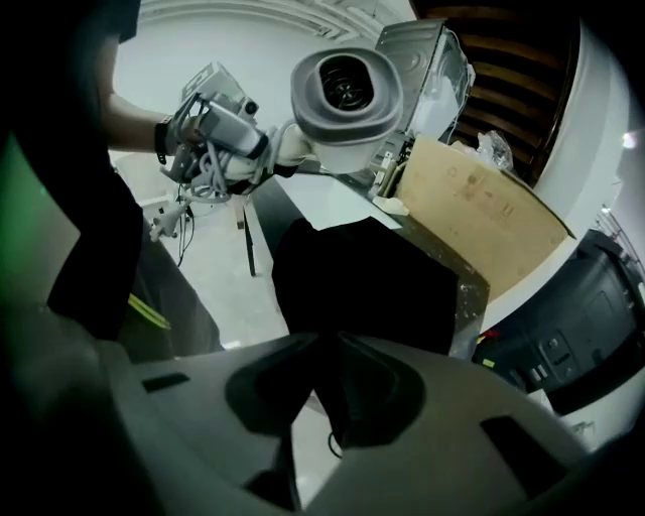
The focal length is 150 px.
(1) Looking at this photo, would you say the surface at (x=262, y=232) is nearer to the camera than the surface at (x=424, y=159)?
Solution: yes
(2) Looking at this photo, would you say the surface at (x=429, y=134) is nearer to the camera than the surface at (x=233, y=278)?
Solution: yes
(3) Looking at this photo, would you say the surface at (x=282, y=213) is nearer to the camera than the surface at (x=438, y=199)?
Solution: yes
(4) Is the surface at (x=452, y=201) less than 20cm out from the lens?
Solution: no
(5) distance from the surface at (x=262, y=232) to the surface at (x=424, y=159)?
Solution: approx 53.1cm
